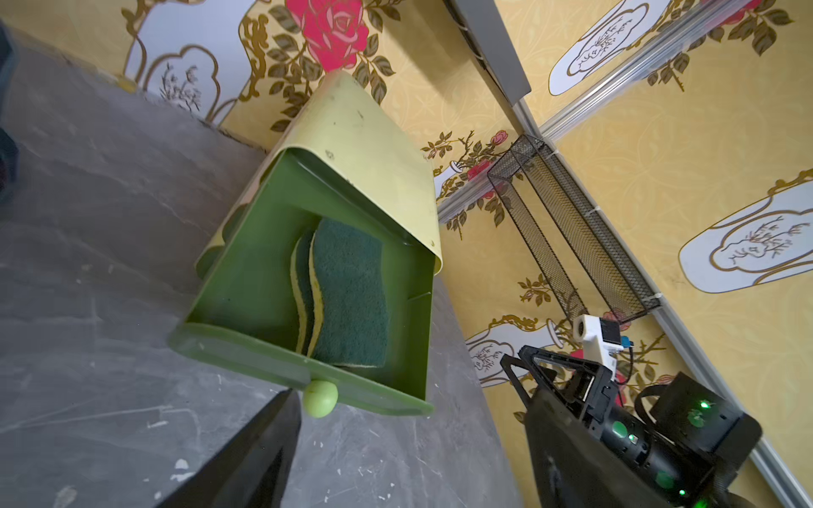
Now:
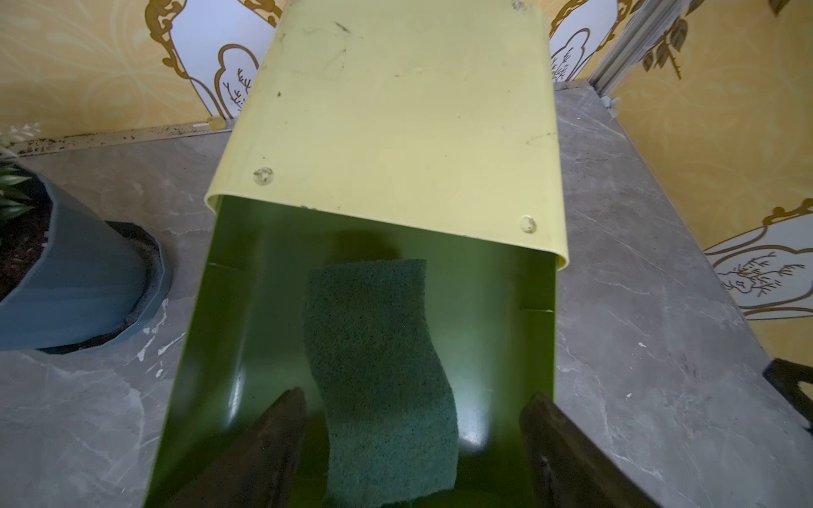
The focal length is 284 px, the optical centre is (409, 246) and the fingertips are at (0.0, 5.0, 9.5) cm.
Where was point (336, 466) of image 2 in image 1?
[327, 332]
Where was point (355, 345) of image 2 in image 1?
[348, 267]
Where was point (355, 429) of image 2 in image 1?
[341, 313]
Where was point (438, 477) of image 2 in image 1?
[378, 357]
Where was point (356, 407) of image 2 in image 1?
[343, 301]
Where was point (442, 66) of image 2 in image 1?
[400, 159]
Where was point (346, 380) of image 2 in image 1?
[340, 284]
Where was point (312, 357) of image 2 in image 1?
[321, 265]
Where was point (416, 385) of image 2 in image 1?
[374, 301]
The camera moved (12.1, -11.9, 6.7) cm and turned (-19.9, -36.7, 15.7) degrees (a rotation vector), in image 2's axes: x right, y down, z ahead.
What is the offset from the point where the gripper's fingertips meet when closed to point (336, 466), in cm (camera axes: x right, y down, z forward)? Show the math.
Same point in image 1: (327, 332)
Lens distortion: small
Without the rotation = (327, 332) rotated by (19.9, 36.7, -15.7) degrees = (528, 223)
Shift in y = 223 - 466 = -243 px
Pixels from centre = 223 - 246 = -23 px
Depth = (focal length × move down - pixels from centre × move ahead) / shift = (284 × (-11.9) - (-23) × 6.7) / (-243) = (-3379.6 - (-154.1)) / (-243) = -3225.5 / (-243) = 13.3 cm
Right of the camera ≈ -3.4 cm
Down from the camera ≈ 9.7 cm
From the fingertips = (right, down, depth) - fingertips = (-3.4, 9.7, 13.3) - (0.0, 5.0, 9.5) = (-3.4, 4.7, 3.8) cm
Between the fingers? no
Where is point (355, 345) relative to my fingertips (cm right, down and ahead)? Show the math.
Same point in image 1: (348, 267)
Lens distortion: small
Without the rotation = (348, 267) rotated by (19.9, 36.7, -15.7) degrees = (533, 151)
Shift in y = 151 - 345 = -194 px
Pixels from centre = 151 - 246 = -95 px
Depth = (focal length × move down - pixels from centre × move ahead) / shift = (284 × (-11.9) - (-95) × 6.7) / (-194) = (-3379.6 - (-636.5)) / (-194) = -2743.1 / (-194) = 14.1 cm
Right of the camera ≈ -2.7 cm
Down from the camera ≈ 4.6 cm
From the fingertips = (right, down, depth) - fingertips = (-2.7, 4.6, 14.1) - (0.0, 5.0, 9.5) = (-2.7, -0.4, 4.6) cm
Between the fingers? no
